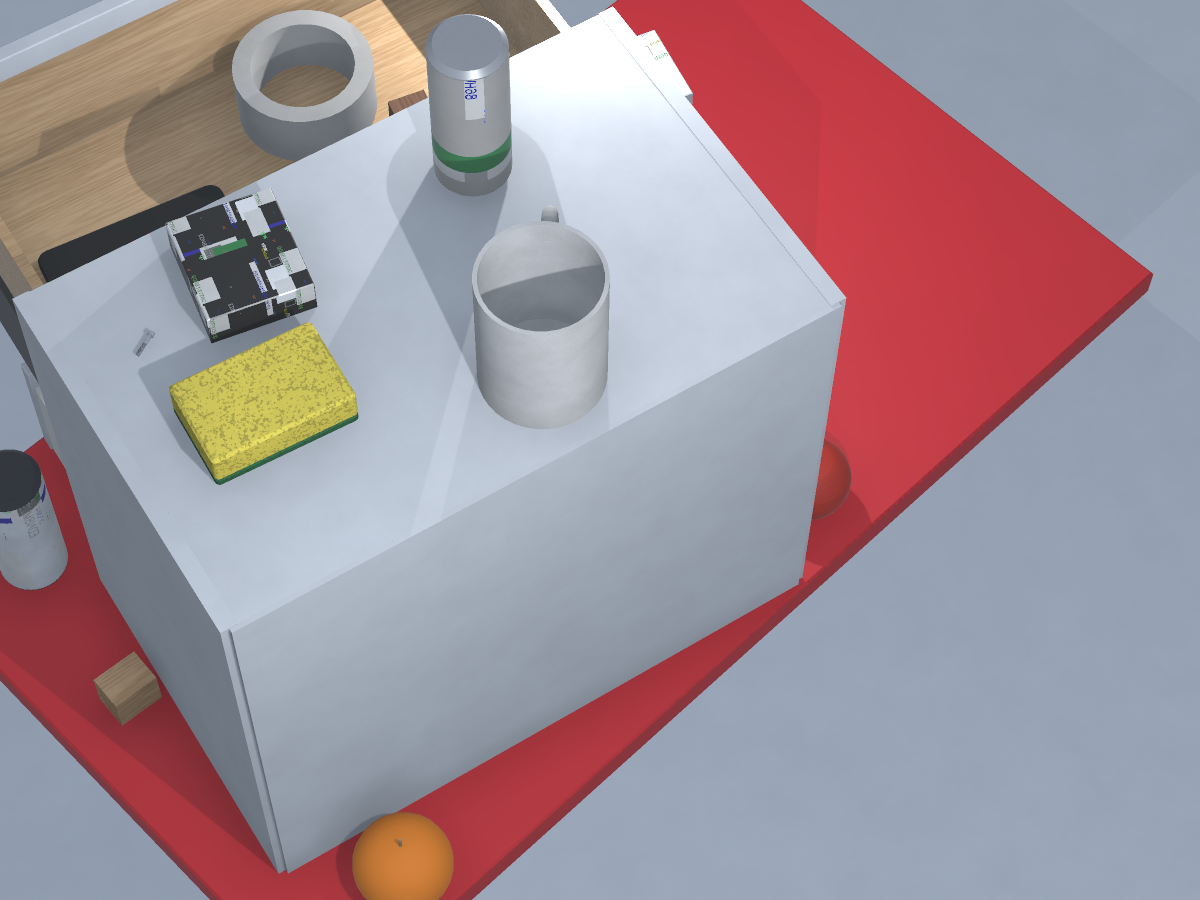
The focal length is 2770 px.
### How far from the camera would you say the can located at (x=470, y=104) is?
1.77 m

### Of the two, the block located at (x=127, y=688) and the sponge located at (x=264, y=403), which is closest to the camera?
the sponge

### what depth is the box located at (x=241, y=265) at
1.80 m

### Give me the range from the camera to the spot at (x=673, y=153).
1.88 m

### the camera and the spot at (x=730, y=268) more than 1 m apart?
yes

